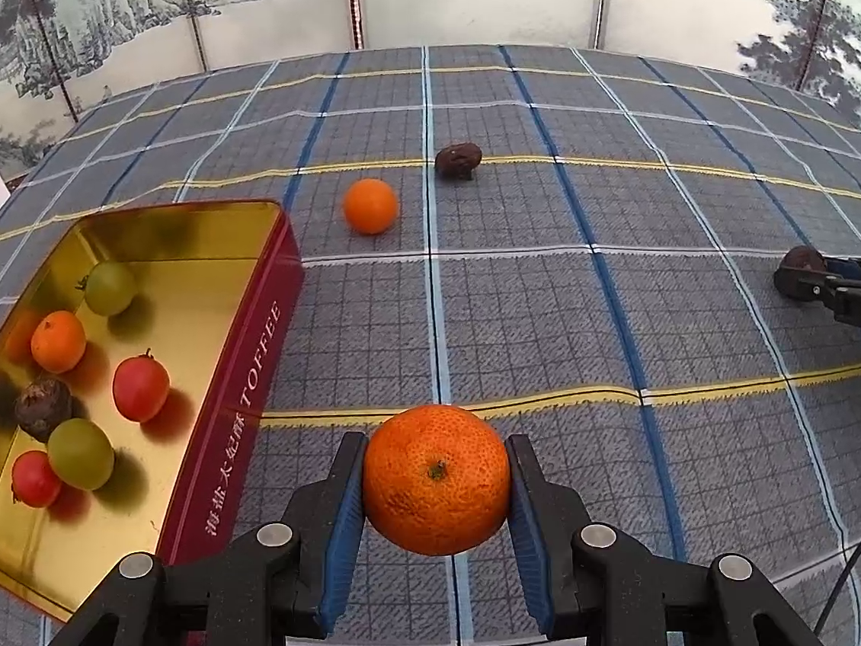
The z-distance from the camera to the green fruit at 78,449 is 0.169m.
Width-wise, the large orange mandarin at 437,483 comes in at 0.032m.
From the green fruit at 78,449 to the large orange mandarin at 437,483 it is 0.189m.
In this photo, of the large orange mandarin at 437,483 and the dark fruit at 43,404, the more distant one is the dark fruit.
